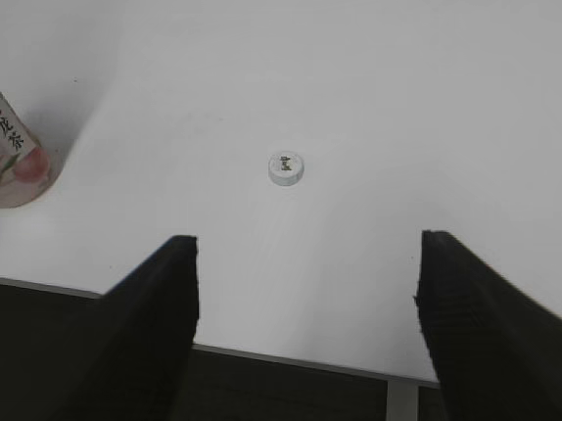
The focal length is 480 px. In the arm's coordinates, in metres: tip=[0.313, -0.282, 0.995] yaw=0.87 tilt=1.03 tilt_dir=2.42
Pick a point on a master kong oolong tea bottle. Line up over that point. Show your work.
Master kong oolong tea bottle: at (18, 162)
Going straight down, the gripper lands at: (290, 412)
Gap right in the image ≈ -0.209 m
Gap up in the image ≈ 0.169 m
Image right, in the arm's axes = (cos(yaw), sin(yaw)) = (cos(0.87), sin(0.87)) = (0.645, 0.764)
Image up, in the arm's axes = (-sin(yaw), cos(yaw)) = (-0.764, 0.645)
Move = gap right × image right + gap up × image up = -0.209 × (0.645, 0.764) + 0.169 × (-0.764, 0.645) = (-0.264, -0.051) m
Goal = tip + move = (0.313, -0.282) + (-0.264, -0.051) = (0.049, -0.333) m
Distance to move = √((-0.264)² + (-0.051)²) = 0.269 m
Lined up before the move (within 0.02 m)? 0.269 ≥ 0.02, so no
